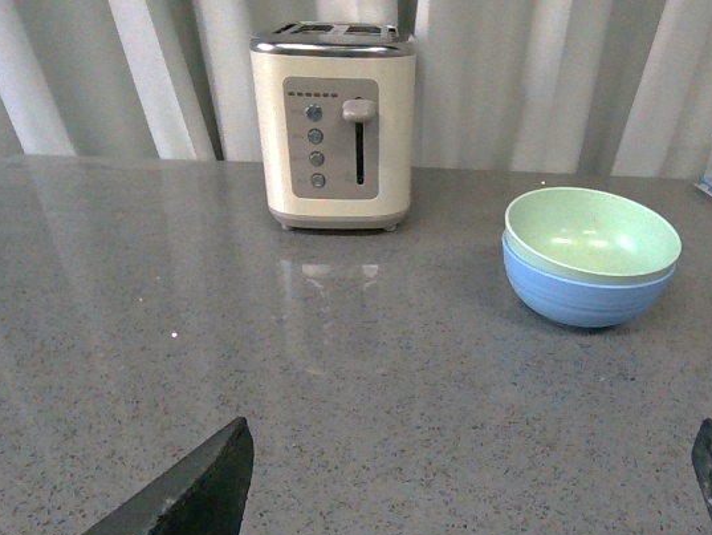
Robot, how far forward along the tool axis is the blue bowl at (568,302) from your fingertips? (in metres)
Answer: 0.274 m.
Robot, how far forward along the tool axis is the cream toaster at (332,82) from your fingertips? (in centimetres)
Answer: 43.6 cm.
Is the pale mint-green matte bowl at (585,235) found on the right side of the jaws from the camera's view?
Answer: Yes.
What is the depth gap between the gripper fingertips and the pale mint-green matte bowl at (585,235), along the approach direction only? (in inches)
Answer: 15.3 in.
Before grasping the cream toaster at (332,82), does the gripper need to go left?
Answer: Yes.
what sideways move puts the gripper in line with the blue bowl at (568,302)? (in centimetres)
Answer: Right 10.3 cm.
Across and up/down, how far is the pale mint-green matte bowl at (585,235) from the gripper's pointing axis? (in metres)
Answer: Right 0.146 m and down 0.103 m.
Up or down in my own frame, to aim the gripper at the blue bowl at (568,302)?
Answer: Down.
